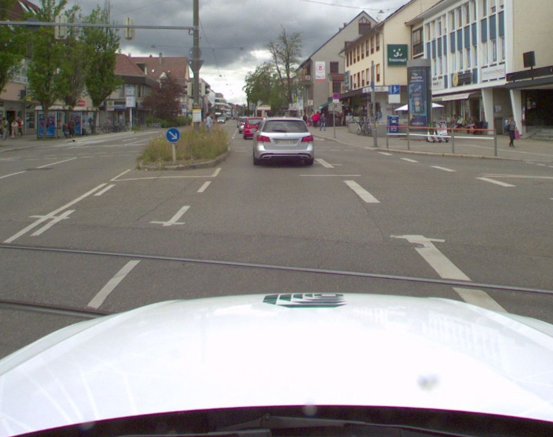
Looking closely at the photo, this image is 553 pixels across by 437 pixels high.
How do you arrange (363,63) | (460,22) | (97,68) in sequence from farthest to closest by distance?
(363,63) → (97,68) → (460,22)

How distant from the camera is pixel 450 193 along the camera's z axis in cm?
884

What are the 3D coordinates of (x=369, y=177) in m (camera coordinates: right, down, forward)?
(2.13, -0.93, 11.19)

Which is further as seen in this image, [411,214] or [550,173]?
[550,173]

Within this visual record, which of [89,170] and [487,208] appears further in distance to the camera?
[89,170]

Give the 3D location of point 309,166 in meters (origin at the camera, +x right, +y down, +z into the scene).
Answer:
(0.94, -1.44, 13.69)

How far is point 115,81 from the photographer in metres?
48.1

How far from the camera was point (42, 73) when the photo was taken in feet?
119

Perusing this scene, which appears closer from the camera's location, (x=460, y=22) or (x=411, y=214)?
(x=411, y=214)

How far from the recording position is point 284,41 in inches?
2800

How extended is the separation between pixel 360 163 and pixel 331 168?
1618 millimetres

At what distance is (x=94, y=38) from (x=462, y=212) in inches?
1848

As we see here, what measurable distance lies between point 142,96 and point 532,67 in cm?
6066

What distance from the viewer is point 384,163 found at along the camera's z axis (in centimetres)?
1449

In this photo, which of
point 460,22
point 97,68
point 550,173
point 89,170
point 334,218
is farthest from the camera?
point 97,68

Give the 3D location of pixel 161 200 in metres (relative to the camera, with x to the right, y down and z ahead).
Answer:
(-1.96, -0.34, 8.65)

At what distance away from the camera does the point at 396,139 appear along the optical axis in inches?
1138

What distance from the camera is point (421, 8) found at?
42.9 metres

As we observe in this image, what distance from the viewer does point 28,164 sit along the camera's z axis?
53.7 ft

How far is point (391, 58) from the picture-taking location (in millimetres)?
43549

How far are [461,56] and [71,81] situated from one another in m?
32.5

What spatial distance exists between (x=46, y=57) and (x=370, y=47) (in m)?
30.5

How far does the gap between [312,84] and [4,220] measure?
2781 inches
